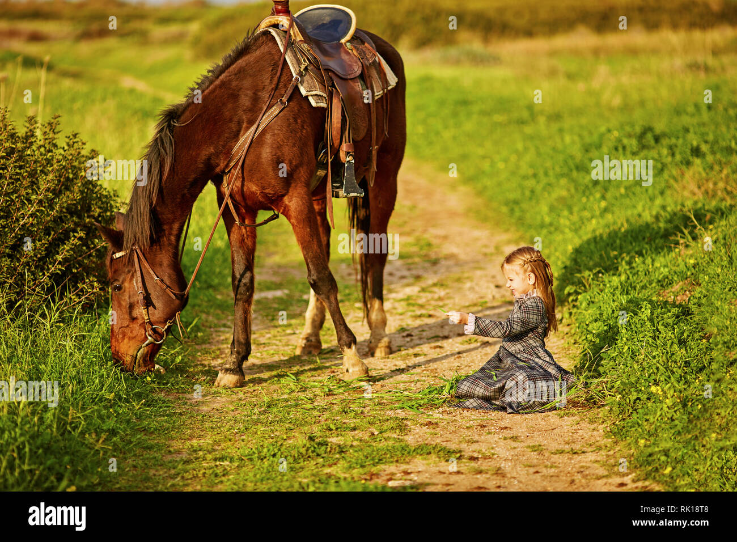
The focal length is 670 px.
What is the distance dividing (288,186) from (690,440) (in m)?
2.99

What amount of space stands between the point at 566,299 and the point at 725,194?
2267mm

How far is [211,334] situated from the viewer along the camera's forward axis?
6.40 metres

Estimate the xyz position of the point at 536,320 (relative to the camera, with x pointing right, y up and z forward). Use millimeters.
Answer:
(1122, -327, 4500)

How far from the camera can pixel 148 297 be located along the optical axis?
15.4 feet

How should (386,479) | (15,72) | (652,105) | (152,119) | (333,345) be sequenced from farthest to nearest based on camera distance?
1. (15,72)
2. (152,119)
3. (652,105)
4. (333,345)
5. (386,479)

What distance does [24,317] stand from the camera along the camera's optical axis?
16.4 ft

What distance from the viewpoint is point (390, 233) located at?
997 cm

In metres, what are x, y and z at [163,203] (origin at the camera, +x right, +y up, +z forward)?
(-1.43, 0.47, 4.70)

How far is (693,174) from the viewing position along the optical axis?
7.88 meters

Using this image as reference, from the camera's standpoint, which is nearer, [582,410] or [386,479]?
[386,479]

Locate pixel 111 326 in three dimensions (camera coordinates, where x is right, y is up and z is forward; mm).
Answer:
(-1807, -389, 4750)

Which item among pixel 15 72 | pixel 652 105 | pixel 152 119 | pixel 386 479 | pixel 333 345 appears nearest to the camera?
pixel 386 479

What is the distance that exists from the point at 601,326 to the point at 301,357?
249 cm

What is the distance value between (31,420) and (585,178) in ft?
24.8

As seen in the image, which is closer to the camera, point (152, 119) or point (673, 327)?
point (673, 327)

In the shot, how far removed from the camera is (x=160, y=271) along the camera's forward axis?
4699 mm

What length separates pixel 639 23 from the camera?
23.4m

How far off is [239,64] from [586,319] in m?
3.38

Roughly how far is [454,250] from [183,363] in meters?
4.48

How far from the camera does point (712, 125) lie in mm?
9445

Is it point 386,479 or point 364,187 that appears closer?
point 386,479

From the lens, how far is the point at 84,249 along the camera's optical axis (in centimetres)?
570
